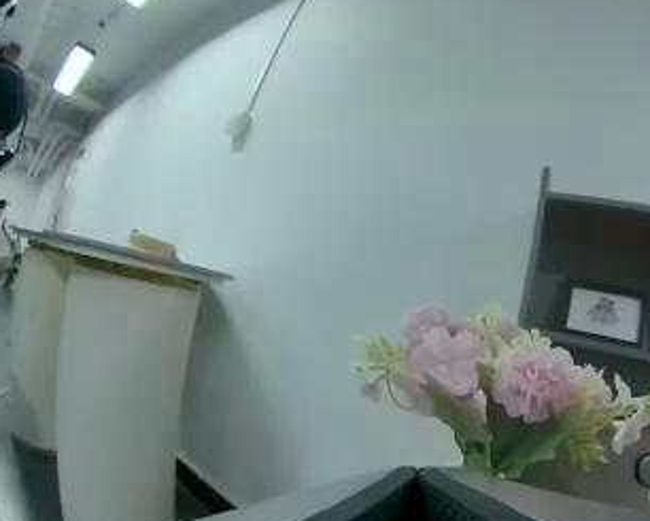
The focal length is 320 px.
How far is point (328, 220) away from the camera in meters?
0.85

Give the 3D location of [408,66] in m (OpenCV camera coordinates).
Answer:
(0.215, -0.565, 0.855)

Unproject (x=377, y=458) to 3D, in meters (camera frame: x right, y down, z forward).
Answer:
(0.096, 0.419, 0.596)

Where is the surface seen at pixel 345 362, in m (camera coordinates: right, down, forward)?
(0.041, 0.230, 0.703)

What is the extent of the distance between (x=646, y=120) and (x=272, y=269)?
0.99 metres

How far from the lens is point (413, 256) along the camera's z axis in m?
0.68

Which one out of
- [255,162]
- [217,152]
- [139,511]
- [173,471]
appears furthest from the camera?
[217,152]

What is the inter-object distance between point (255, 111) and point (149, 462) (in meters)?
1.16

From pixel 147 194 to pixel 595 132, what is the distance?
1804 mm

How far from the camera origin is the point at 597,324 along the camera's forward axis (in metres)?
0.39

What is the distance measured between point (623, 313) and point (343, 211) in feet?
2.16

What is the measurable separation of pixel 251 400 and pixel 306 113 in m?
0.88

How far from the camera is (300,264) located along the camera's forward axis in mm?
860

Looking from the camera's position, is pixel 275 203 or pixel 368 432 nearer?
pixel 368 432

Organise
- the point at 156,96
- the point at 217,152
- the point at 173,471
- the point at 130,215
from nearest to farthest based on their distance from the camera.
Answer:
the point at 173,471, the point at 217,152, the point at 130,215, the point at 156,96

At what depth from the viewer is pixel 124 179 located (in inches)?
75.44

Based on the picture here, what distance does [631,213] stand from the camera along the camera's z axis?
338 millimetres

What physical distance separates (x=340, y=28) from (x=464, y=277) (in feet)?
3.46

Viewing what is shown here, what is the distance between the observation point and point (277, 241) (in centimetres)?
93.6

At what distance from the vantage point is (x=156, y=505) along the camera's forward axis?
0.60m

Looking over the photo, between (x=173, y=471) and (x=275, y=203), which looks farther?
(x=275, y=203)

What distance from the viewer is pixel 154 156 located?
170.8 centimetres
